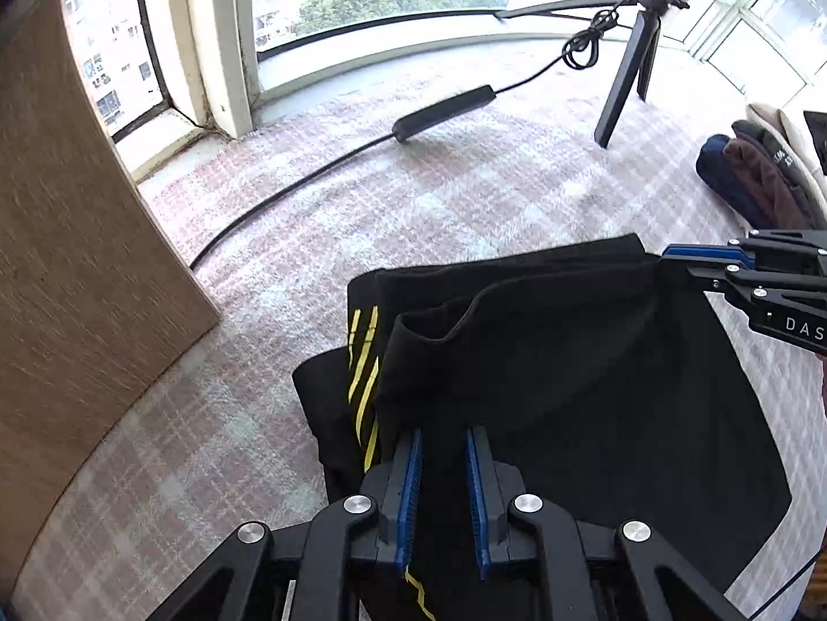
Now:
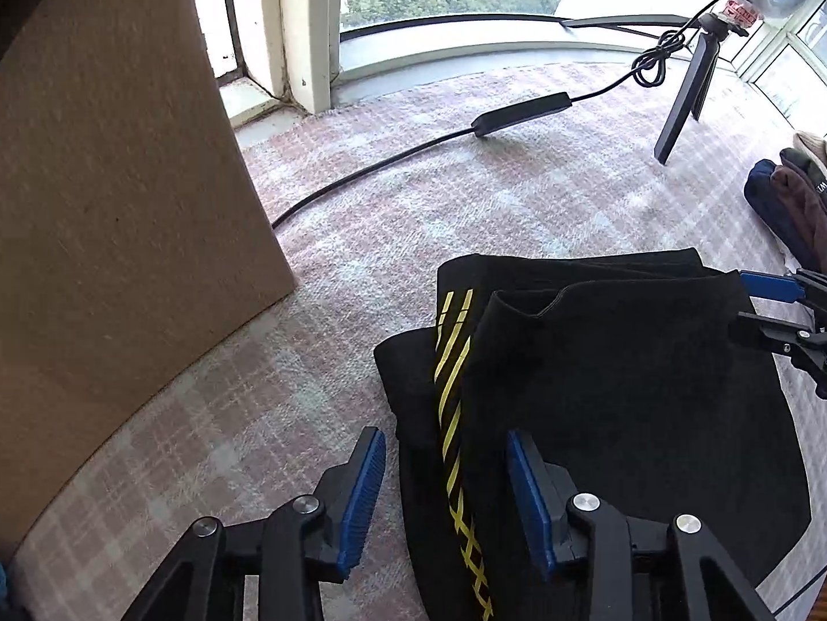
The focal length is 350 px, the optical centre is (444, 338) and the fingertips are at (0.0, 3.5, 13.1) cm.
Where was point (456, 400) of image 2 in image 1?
[372, 418]
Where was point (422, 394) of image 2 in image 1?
[335, 417]
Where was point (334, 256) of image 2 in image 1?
[255, 283]
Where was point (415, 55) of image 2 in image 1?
[339, 64]
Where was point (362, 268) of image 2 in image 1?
[281, 292]
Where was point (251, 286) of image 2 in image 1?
[177, 323]
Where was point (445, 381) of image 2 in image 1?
[359, 401]
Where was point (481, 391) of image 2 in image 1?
[396, 407]
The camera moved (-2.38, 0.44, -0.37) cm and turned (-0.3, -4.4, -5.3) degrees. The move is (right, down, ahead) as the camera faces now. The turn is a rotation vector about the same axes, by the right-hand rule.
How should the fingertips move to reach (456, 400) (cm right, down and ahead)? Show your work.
Match in image 1: (372, 418)
Lens distortion: small
Without the rotation = (372, 418) rotated by (0.3, 4.4, 5.3) degrees = (393, 409)
Shift in x = 393 - 456 = -63 px
Pixels from centre = 393 - 444 = -51 px
Depth = (focal length * move right - pixels from centre * move ahead) / shift = (350 * (-2.38) - (-51) * (-0.37)) / (-63) = (-833 - 18.87) / (-63) = -851.87 / (-63) = 13.5 cm
Right of the camera = (x - centre x) * depth / focal length = (456 - 444) * 13.5 / 350 = 0.5 cm
Down from the camera = (y - centre y) * depth / focal length = (400 - 338) * 13.5 / 350 = 2.4 cm
Offset = (right, down, depth) - fingertips = (0.5, 2.4, 13.5) - (0.0, 3.5, 13.1) = (0.5, -1.1, 0.4) cm
Would the fingertips close on that exact spot? maybe
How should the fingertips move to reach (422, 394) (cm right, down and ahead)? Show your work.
Match in image 1: (335, 417)
Lens distortion: too large to triangulate
Estimated depth ≈ 14.2 cm
Right of the camera = (x - centre x) * depth / focal length = (422 - 444) * 14.2 / 350 = -0.9 cm
Down from the camera = (y - centre y) * depth / focal length = (394 - 338) * 14.2 / 350 = 2.3 cm
Offset = (right, down, depth) - fingertips = (-0.9, 2.3, 14.2) - (0.0, 3.5, 13.1) = (-0.9, -1.2, 1.1) cm
Would the fingertips close on that exact spot? maybe
